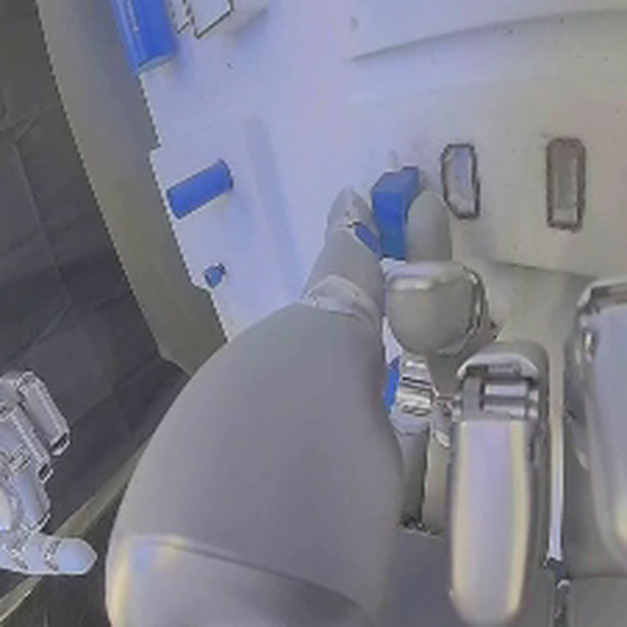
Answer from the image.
How far away does point (459, 126) sit from the point where this was shot in centimeters? Number only.
11.6
How much distance separates the camera from point (101, 162) in centimeters? Number only.
47.5
Need depth of point (589, 226) from the camera. Give it in centimeters. Number only.
9.7
Does point (43, 217) lie farther from the camera than point (500, 73)?
Yes.
Is point (414, 43) nearer to the camera than point (112, 495), or the other way round?
point (414, 43)
Measure how far point (589, 226) and point (43, 217) are from each other. Give it in centimeters. Number only.
114.1
I need the actual distance from point (112, 495) to point (500, 73), not the on-screen one. Give it in centimeters. Number only.
131.0
